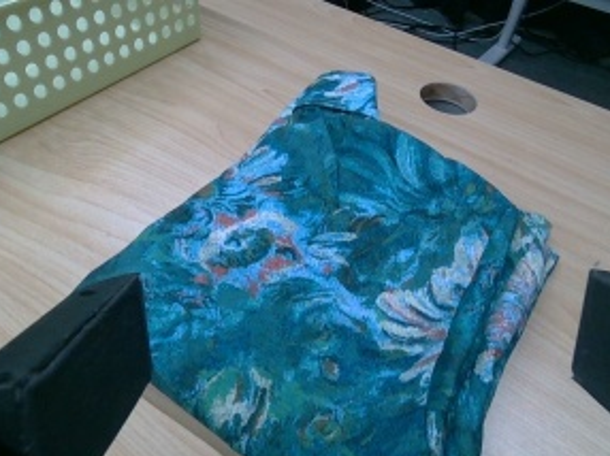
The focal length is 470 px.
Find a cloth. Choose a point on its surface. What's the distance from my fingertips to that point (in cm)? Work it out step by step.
Where the fingertips would meet: pixel (351, 282), depth ≈ 11.2 cm
Cloth: pixel (344, 269), depth ≈ 25.8 cm
Ahead = object depth − fingertip depth = 25.8 − 11.2 = 14.6 cm
Right of the fingertips ≈ 0.8 cm
Down from the fingertips ≈ 0.1 cm
Distance = √(ahead² + right² + down²) = √(14.6² + 0.8² + 0.1²) = 14.6 cm
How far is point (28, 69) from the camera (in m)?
0.304
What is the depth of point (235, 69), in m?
0.402
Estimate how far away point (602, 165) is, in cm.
36.2
